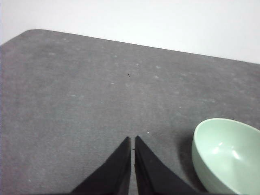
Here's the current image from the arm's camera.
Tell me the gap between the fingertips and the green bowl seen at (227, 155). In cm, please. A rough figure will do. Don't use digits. Twenty-two centimetres.
